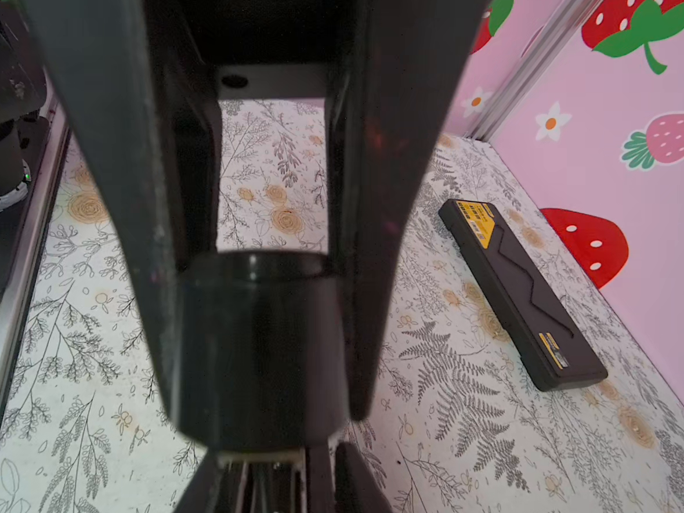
At what distance from the camera does pixel x=567, y=306 appear (millimeters)?
Approximately 574 mm.
Roughly how far is pixel x=661, y=297 from pixel x=477, y=436 in the actual scene (millimeters)?
Approximately 396 mm.
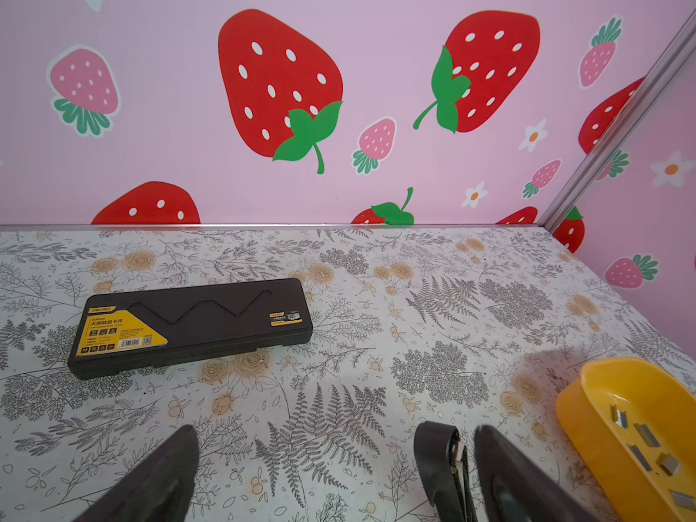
At what distance from the camera does pixel x=256, y=356 appear (millimeters)?
Approximately 345 mm.
Roughly how far is pixel x=256, y=356 from pixel x=206, y=63 in the actual scene (millimeters)?
Approximately 357 mm.
